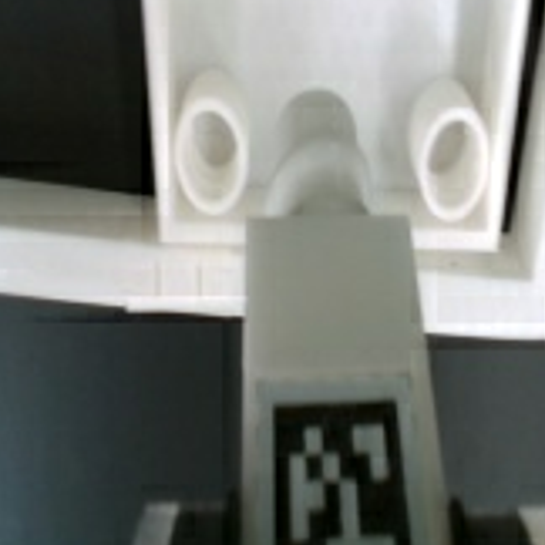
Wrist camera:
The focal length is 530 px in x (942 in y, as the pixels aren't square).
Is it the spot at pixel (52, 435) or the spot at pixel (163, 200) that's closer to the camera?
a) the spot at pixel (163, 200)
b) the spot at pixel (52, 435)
a

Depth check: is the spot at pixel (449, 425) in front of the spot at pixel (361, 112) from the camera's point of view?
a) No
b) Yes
a

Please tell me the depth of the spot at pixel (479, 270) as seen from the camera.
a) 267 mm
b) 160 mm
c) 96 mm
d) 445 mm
a

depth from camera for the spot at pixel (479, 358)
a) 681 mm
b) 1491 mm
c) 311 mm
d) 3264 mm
c

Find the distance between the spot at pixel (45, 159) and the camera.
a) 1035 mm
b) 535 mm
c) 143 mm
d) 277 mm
d

